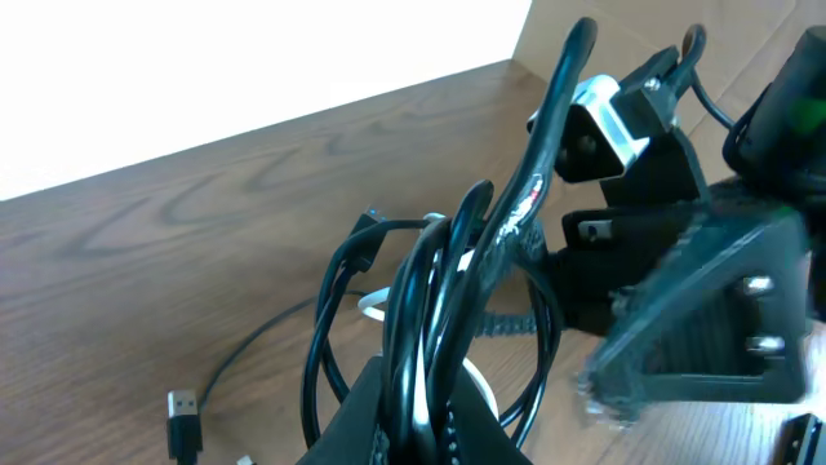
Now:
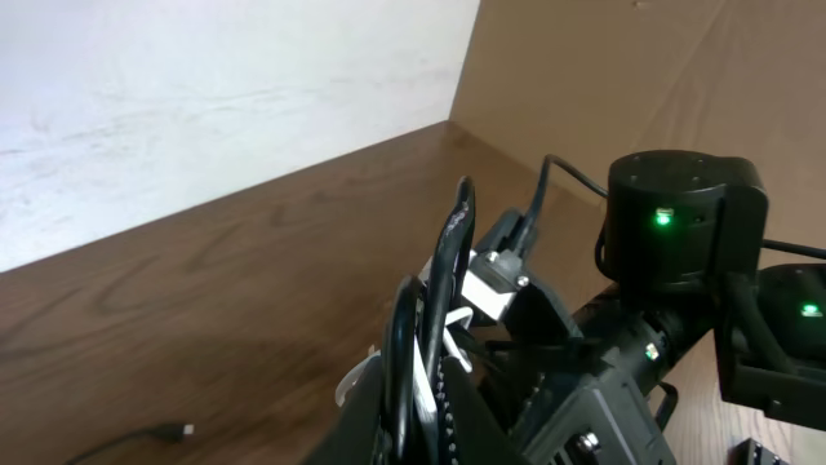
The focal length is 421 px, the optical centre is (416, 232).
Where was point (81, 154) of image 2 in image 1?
[150, 64]
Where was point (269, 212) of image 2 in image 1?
[325, 140]
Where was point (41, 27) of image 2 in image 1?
out of view
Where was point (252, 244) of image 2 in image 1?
[308, 170]
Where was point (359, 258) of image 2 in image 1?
[413, 193]
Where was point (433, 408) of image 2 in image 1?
moved
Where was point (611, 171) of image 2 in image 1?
moved
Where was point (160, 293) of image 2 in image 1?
[221, 210]
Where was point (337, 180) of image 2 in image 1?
[394, 112]
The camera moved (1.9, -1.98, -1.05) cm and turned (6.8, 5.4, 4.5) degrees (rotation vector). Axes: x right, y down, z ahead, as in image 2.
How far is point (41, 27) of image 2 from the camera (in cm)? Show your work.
In image 1: out of view, so can't triangulate
Estimated depth ≈ 37.5 cm
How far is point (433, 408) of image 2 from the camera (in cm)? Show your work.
In image 1: it moved, so can't triangulate
Estimated depth ≈ 7.9 cm
